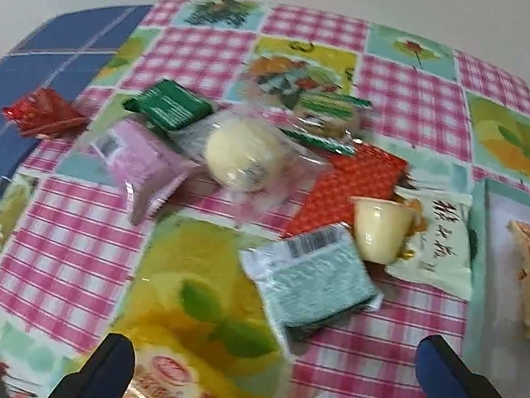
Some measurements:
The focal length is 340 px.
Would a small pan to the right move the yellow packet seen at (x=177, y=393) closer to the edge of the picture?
yes
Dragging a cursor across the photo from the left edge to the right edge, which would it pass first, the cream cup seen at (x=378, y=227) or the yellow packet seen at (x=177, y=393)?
the yellow packet
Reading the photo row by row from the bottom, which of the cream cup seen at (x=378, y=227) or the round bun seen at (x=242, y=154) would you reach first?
the cream cup
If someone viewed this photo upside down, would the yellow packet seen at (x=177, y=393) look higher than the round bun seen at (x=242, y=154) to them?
yes
